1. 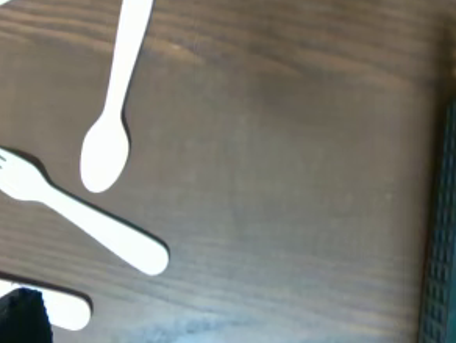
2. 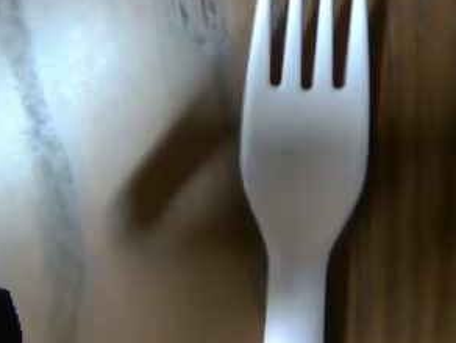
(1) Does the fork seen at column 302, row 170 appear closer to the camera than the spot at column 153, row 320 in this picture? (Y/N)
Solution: Y
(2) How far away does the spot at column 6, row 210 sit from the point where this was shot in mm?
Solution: ~125 millimeters
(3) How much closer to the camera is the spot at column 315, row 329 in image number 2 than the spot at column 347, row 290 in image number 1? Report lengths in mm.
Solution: 242 millimeters
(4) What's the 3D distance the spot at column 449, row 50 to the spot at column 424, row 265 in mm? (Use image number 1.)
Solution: ~162 millimeters
